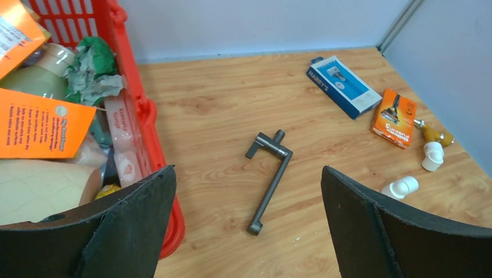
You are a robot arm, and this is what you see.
Horizontally speaking, is the dark grey metal faucet at (263, 142) between the orange packet at (45, 124) and the left edge of the image? no
If a ripple spread out evenly in all directions from the camera, which object would it pass first, the dark grey metal faucet at (263, 142) or the orange packet at (45, 124)? the orange packet
Moving sideways, through which edge could the orange packet at (45, 124) leave the frame only after the longer trip: right or left? right
If the two objects were actually the same size, which would look bigger in the image, the orange packet at (45, 124) or the dark grey metal faucet at (263, 142)? the orange packet
